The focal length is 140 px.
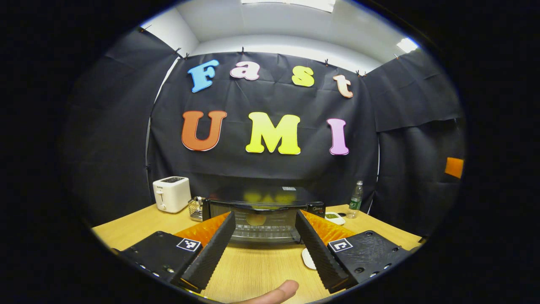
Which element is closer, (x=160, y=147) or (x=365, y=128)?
(x=160, y=147)

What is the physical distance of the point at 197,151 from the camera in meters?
0.743

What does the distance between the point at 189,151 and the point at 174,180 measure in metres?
0.272

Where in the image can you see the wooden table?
(257,270)

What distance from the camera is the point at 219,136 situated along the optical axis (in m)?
0.775

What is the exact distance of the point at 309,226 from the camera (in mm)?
103

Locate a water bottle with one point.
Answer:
(356, 199)

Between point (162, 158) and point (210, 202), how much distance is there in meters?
0.686

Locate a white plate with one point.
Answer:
(307,258)

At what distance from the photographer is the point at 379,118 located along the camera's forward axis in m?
0.819

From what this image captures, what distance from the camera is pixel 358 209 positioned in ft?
1.580

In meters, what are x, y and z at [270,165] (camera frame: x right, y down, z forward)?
(0.012, 0.070, 0.802)

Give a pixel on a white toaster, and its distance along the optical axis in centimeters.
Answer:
(171, 194), 42.7 centimeters

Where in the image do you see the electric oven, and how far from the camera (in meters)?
(263, 209), 0.303 meters

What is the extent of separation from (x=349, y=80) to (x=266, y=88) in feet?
2.644

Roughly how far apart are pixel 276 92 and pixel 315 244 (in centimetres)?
94.6

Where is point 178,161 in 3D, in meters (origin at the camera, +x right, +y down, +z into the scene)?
(-0.565, 0.043, 0.710)

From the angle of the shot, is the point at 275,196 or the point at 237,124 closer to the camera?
the point at 275,196

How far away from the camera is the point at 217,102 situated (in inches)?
30.87

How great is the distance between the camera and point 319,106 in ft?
2.813

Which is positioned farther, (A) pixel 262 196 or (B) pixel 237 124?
(B) pixel 237 124

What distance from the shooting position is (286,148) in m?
0.826
